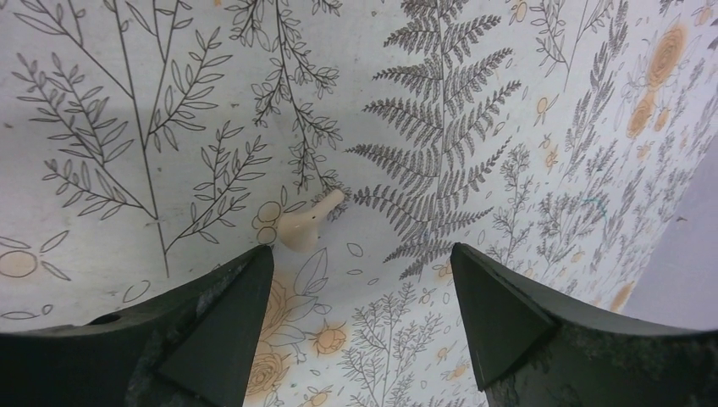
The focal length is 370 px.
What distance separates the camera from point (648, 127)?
0.926ft

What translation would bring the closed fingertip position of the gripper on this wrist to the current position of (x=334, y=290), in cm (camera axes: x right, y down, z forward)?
(-1.3, 2.2, 3.2)

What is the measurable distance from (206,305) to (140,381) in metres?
0.026

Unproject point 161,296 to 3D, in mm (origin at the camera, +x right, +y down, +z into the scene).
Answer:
(-51, 23, 92)

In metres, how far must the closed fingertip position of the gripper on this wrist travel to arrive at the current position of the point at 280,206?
0.037

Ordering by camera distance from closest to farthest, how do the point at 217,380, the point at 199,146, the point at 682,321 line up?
the point at 217,380 → the point at 199,146 → the point at 682,321

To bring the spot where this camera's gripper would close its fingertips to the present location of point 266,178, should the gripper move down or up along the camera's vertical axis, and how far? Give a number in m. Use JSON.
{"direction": "up", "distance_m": 0.029}

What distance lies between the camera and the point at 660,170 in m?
0.329

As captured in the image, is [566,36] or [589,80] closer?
[566,36]

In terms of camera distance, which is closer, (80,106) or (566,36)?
(80,106)

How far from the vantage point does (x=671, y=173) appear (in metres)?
0.345

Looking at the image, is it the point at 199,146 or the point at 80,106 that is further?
the point at 199,146

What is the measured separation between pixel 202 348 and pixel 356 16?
11.5 cm

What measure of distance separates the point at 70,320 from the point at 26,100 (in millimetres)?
73

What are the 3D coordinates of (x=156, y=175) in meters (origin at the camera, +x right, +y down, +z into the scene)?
(-0.067, -0.010, 0.118)

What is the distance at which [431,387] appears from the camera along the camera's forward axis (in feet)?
0.908

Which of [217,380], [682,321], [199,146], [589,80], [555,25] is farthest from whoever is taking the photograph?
[682,321]

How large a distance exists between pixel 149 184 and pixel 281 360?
0.110 metres

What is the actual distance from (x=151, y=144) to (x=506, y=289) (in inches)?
4.42

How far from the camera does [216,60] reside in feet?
0.369

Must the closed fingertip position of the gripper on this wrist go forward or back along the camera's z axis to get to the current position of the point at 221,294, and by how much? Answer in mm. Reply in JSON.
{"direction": "back", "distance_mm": 52}

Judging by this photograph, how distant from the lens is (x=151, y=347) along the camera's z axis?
66 mm

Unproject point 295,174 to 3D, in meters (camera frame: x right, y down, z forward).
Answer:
(-0.026, -0.013, 0.143)

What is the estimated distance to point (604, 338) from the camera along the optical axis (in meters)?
0.055

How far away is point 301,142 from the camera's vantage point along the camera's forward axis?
0.139 metres

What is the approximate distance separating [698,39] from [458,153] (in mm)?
231

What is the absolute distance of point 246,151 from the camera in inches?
5.09
